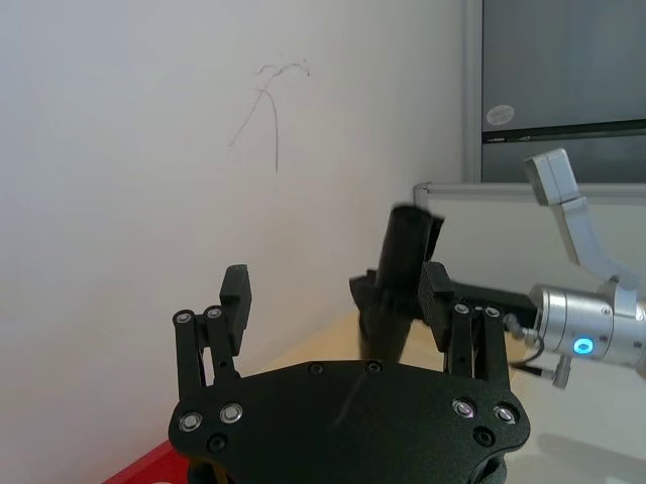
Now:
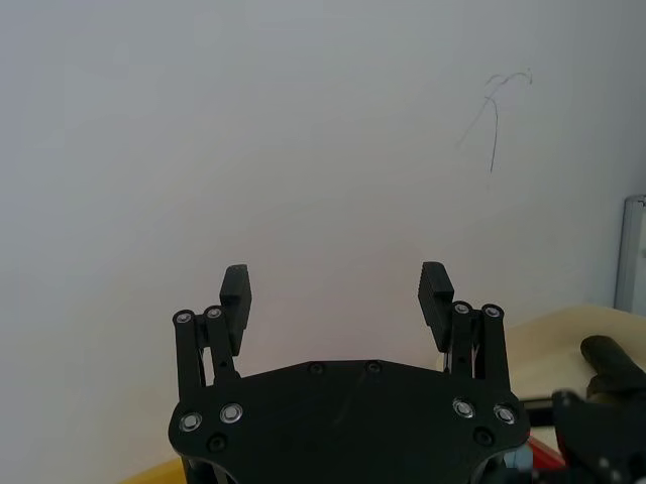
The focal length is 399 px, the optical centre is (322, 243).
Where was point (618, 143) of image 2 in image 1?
[401, 136]
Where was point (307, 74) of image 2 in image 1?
out of view
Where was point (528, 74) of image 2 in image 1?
[304, 65]
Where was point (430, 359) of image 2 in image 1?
hidden
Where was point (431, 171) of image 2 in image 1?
[202, 174]
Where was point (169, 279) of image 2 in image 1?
out of view
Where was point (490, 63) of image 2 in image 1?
[258, 50]
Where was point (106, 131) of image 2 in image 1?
out of view
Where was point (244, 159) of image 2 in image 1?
out of view
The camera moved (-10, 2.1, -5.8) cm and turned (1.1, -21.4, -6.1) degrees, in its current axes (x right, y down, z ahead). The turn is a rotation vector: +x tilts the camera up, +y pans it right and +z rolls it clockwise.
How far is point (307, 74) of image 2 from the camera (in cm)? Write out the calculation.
In image 1: out of view, so can't triangulate
Estimated depth: about 41.8 cm
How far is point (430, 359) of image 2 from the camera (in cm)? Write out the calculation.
In image 1: hidden, so can't triangulate
Estimated depth: about 60.3 cm
